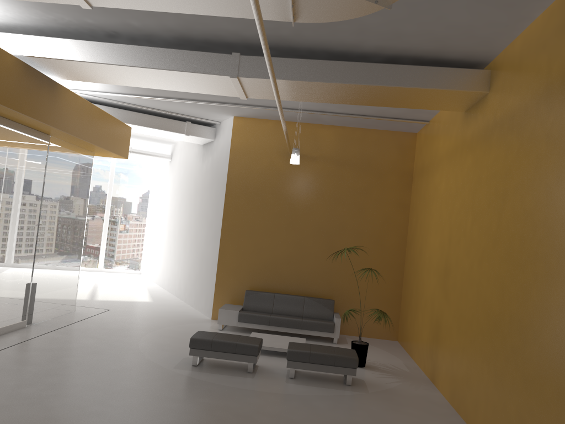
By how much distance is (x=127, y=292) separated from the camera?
13.2 metres

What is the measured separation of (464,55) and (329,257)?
216 inches

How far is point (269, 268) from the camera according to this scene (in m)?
10.7

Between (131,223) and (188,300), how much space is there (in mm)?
6470

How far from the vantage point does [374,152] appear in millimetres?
10667

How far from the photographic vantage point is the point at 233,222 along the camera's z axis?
35.3ft

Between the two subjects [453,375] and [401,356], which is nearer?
[453,375]

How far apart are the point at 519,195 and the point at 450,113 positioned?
11.1 ft

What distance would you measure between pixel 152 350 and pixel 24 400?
261 centimetres

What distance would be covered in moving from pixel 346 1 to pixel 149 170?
14.8 metres

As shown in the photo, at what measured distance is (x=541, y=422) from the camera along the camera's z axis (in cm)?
410

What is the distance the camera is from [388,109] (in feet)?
29.5

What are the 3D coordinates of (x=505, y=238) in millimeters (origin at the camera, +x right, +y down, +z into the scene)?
(2395, 281, 5250)

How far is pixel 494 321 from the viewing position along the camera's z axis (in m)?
5.32

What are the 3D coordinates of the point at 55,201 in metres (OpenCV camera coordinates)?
(-4.09, -0.18, 8.81)

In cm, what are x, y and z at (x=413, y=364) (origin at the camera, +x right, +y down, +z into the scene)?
(229, 266, 855)

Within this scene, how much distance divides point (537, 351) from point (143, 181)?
15.6 m

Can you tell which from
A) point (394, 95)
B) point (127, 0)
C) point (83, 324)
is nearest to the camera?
point (127, 0)

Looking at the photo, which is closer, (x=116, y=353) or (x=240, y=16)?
(x=240, y=16)

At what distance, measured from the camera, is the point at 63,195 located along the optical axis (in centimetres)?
906

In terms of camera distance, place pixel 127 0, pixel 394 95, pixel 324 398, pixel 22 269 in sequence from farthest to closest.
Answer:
pixel 22 269 > pixel 394 95 > pixel 324 398 > pixel 127 0

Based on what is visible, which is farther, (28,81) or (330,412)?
(28,81)

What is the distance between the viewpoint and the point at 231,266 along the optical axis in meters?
10.7
